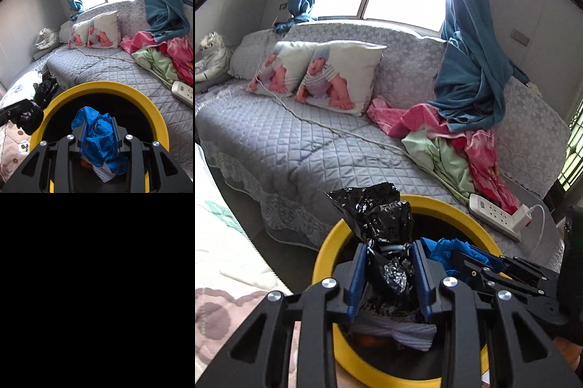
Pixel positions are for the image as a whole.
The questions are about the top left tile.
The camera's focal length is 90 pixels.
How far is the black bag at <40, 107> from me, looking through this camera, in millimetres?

Roughly 126 mm.

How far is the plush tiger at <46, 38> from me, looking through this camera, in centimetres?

Approximately 148.4 cm.

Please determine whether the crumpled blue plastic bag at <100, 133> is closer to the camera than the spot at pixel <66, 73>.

Yep

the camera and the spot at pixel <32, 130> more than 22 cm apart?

Nope

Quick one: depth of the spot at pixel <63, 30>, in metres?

I'd say 1.460 m.

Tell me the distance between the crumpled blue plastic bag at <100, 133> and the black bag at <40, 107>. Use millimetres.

My estimate is 102 mm.

